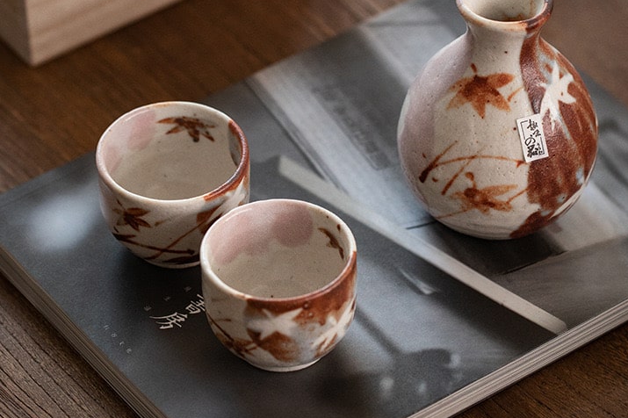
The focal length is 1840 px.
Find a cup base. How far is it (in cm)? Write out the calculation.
Pixel: (285, 367)
Edge pixels: (248, 363), (321, 357)
Span in pixels = sqrt((321 - 248)^2 + (363 - 357)^2) = 73 px
True span ≈ 2.9 cm
Depth = focal length * true span / span in pixels = 1840 * 2.9 / 73 = 73.1 cm
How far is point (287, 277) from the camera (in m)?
0.74
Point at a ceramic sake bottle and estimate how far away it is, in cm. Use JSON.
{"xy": [498, 115], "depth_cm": 73.3}
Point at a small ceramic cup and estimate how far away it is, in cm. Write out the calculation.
Pixel: (280, 282)
Edge pixels: (275, 199), (284, 370)
Span in pixels = sqrt((284 - 275)^2 + (370 - 199)^2) = 171 px
True span ≈ 6.7 cm
Depth = focal length * true span / span in pixels = 1840 * 6.7 / 171 = 72.1 cm
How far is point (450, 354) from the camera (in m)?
0.74
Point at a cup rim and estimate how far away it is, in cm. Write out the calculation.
Pixel: (172, 200)
Edge pixels: (95, 154), (248, 154)
Span in pixels = 248 - 95 = 153 px
True span ≈ 6.2 cm
Depth = focal length * true span / span in pixels = 1840 * 6.2 / 153 = 74.6 cm
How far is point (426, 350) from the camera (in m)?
0.74
